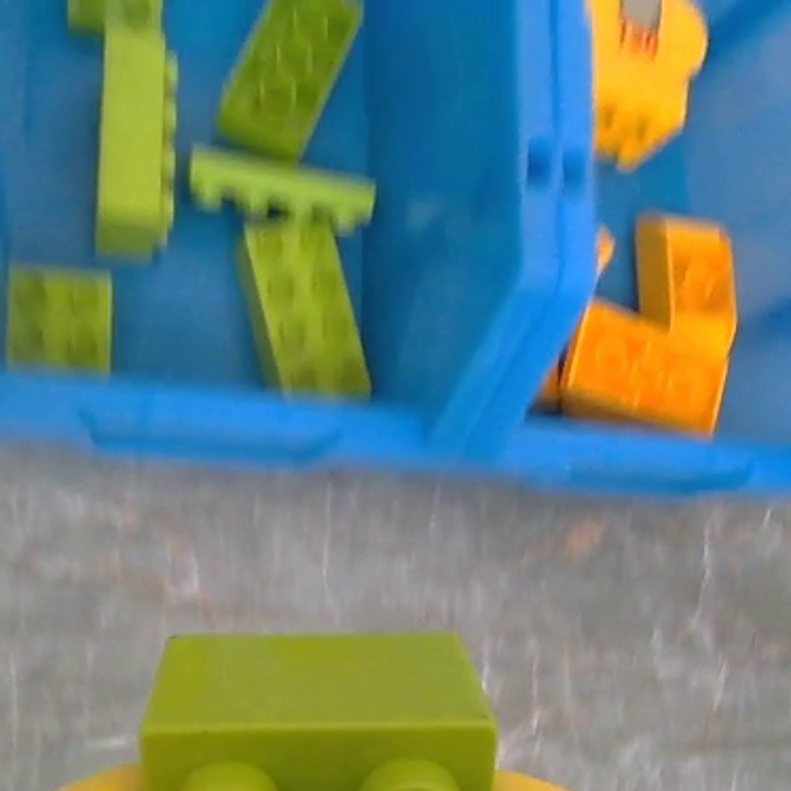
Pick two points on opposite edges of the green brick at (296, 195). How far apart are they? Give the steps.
True span ≈ 6.2 cm
Edge pixels: (192, 175), (372, 210)
Span in the image = √((372 - 192)² + (210 - 175)²) = 183 px
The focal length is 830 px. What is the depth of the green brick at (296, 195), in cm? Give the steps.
Depth = focal length · true span / span in the image = 830 · 6.2 / 183 = 28.1 cm
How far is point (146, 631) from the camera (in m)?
0.28
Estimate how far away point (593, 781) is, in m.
0.32
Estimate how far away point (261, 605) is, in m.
0.29
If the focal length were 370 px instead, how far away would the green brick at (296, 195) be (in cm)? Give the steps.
Depth = focal length · true span / span in the image = 370 · 6.2 / 183 = 12.5 cm
